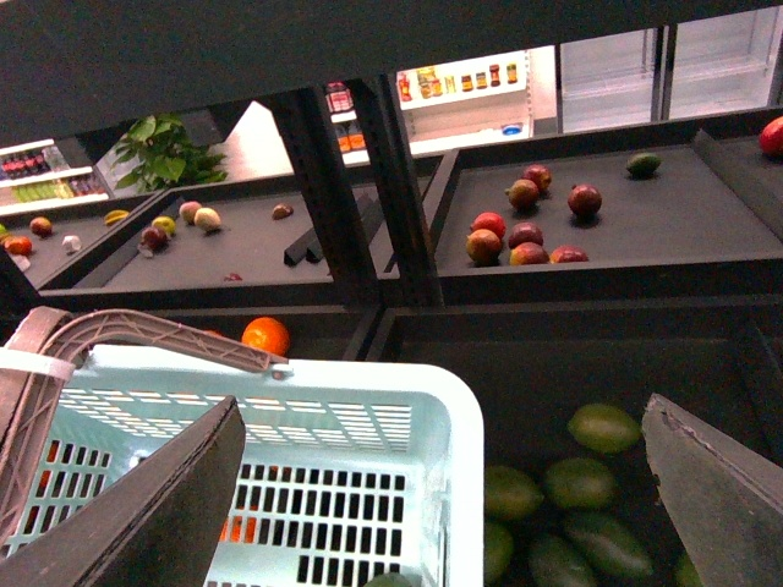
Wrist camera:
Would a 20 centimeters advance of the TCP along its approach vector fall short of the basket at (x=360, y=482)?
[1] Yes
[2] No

[1]

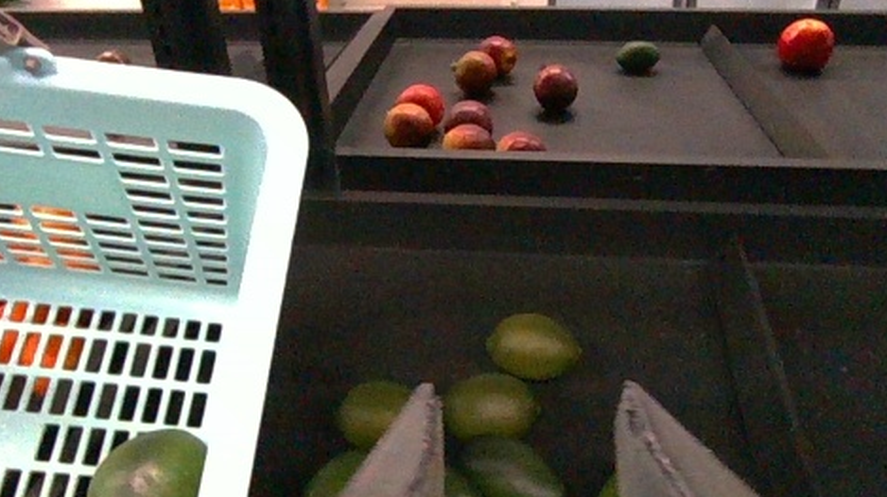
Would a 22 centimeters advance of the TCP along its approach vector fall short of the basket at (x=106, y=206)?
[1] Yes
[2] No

[1]

